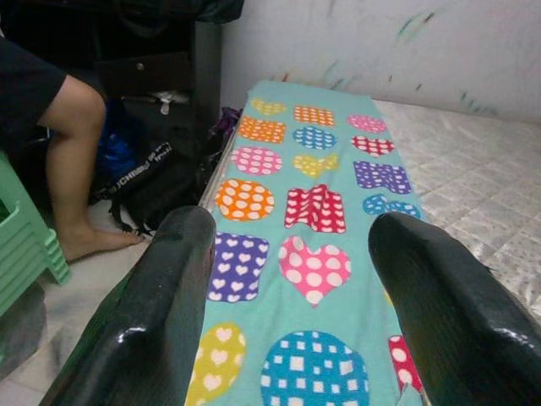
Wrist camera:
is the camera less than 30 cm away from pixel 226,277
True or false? False.
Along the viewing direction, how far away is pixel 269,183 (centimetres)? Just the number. 75.2
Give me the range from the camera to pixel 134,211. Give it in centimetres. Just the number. 116.4
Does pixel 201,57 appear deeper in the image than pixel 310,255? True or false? True.
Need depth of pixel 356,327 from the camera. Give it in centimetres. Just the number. 47.4
